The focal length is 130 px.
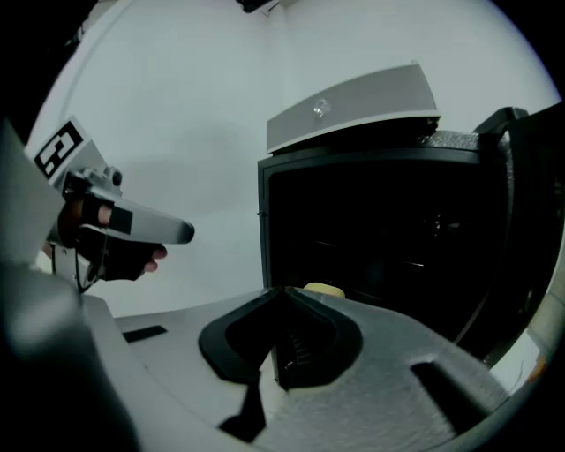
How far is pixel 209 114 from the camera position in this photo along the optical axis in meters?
0.42

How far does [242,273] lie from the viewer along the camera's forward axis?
62.1 cm

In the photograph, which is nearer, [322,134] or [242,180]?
[322,134]

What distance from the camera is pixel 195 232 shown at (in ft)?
1.51

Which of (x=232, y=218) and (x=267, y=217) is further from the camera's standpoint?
(x=232, y=218)

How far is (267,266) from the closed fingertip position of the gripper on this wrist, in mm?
178

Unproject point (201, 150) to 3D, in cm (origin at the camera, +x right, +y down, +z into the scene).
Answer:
(-31.7, -28.5, 43.3)

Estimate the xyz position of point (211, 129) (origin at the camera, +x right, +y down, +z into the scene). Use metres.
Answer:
(-0.294, -0.386, 0.439)

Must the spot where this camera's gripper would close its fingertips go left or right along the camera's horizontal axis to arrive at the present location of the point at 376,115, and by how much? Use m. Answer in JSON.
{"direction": "right", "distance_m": 0.099}

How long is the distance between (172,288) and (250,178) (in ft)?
1.89

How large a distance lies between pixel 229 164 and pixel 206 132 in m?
0.16

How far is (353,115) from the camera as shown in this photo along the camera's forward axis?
10.9 cm

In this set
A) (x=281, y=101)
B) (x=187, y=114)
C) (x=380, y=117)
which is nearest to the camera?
(x=380, y=117)

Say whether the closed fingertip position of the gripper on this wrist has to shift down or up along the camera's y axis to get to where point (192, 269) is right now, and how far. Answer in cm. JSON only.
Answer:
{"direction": "down", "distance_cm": 13.1}

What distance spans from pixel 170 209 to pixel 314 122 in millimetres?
509

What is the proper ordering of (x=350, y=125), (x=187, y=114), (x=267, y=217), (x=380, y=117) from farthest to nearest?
1. (x=187, y=114)
2. (x=267, y=217)
3. (x=350, y=125)
4. (x=380, y=117)

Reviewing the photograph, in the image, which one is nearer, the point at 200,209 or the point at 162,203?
the point at 162,203

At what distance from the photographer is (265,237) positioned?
0.27m

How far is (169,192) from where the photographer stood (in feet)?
1.25

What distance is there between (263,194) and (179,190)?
1.224ft

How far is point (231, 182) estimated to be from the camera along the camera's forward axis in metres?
0.54

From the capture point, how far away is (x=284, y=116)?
0.18 m

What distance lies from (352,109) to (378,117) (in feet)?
0.10

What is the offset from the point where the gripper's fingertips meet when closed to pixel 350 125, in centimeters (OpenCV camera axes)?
(8.1, -16.0, 1.1)

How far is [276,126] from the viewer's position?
0.19 metres

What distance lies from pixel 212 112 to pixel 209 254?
0.60 meters

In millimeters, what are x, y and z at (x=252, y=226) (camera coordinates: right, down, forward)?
(-148, 14, 641)
